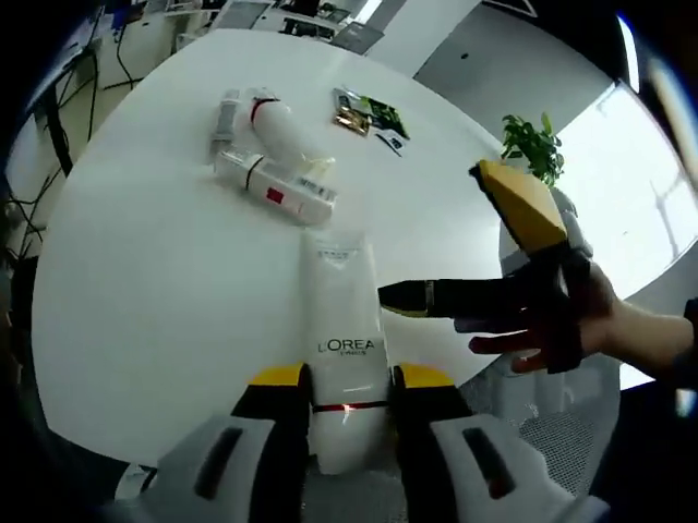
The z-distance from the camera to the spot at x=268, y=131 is 205 mm.
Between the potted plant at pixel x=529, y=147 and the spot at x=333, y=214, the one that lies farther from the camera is the potted plant at pixel x=529, y=147.
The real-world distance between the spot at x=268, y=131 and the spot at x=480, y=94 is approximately 3178 mm.
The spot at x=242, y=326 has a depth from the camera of 146 mm.
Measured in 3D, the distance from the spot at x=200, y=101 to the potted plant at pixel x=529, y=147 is 1124 mm.
